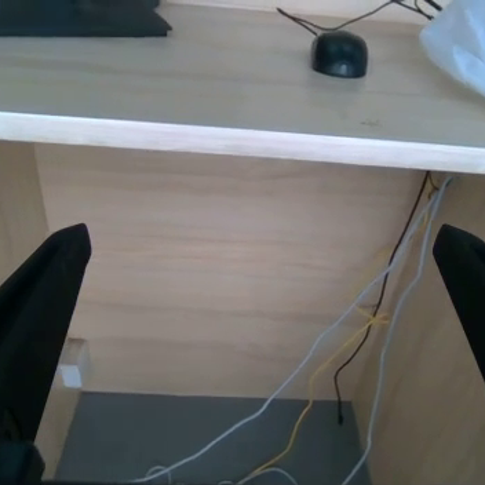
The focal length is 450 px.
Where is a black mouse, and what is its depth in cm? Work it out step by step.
Pixel: (338, 46)
Opposite edges: (312, 54), (367, 54)
Size in the image = 367 - 312 = 55 px
Real size ≈ 5.1 cm
Depth = focal length * real size / size in the image = 450 * 5.1 / 55 = 41.7 cm
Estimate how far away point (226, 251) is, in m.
0.92
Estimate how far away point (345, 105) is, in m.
0.34
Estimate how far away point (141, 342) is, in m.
1.09
